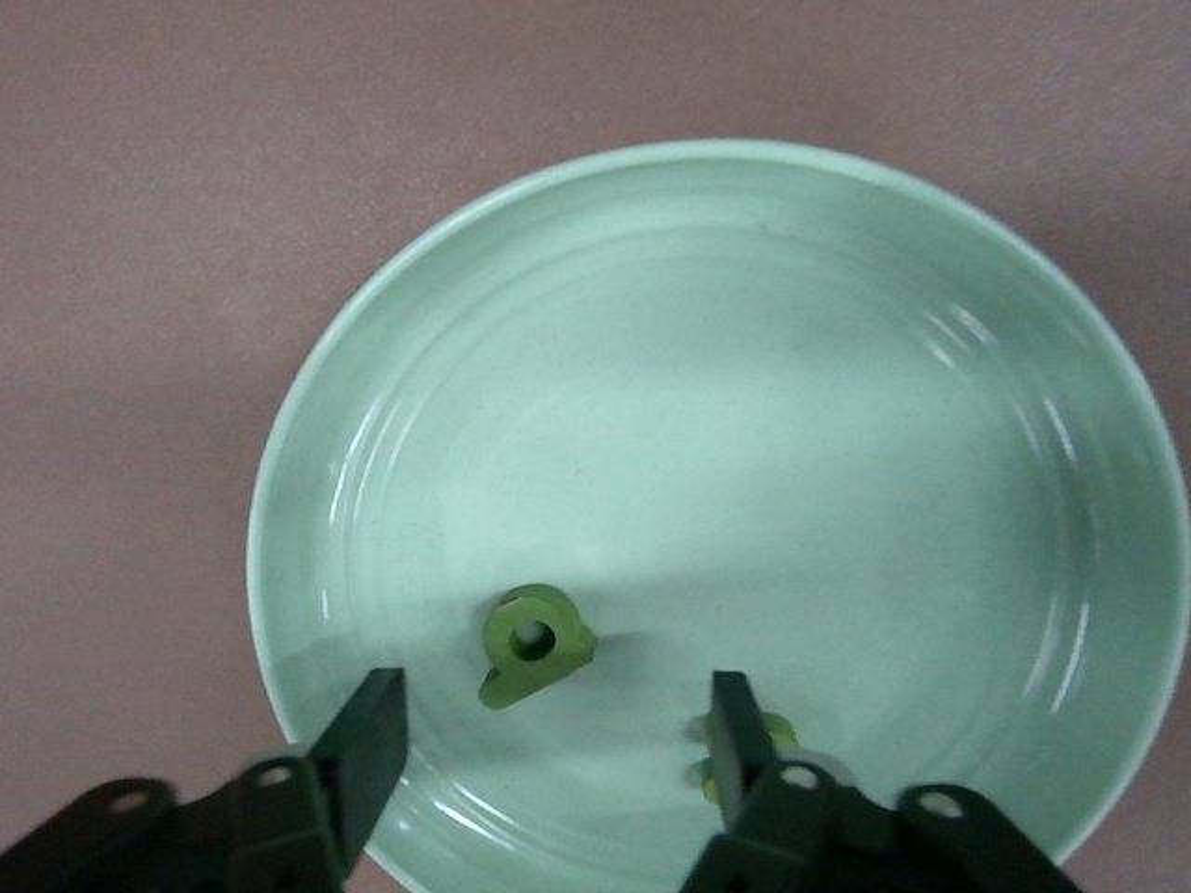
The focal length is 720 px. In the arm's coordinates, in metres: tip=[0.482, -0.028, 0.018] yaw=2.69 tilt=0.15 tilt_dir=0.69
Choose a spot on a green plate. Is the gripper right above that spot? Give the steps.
Green plate: pixel (750, 395)
Where the gripper would land: (567, 674)
Offset right in the picture ≈ 0.045 m
Offset up in the picture ≈ 0.073 m
Picture right, in the arm's axes = (cos(yaw), sin(yaw)) = (cos(2.69), sin(2.69)) = (-0.900, 0.436)
Picture up, in the arm's axes = (-sin(yaw), cos(yaw)) = (-0.436, -0.900)
Move = offset right × picture right + offset up × picture up = 0.045 × (-0.900, 0.436) + 0.073 × (-0.436, -0.900) = (-0.072, -0.046) m
New position = tip + move = (0.482, -0.028) + (-0.072, -0.046) = (0.410, -0.074) m
Distance to move = √((-0.072)² + (-0.046)²) = 0.085 m
Lined up (within 0.02 m)? 0.085 ≥ 0.02, so no
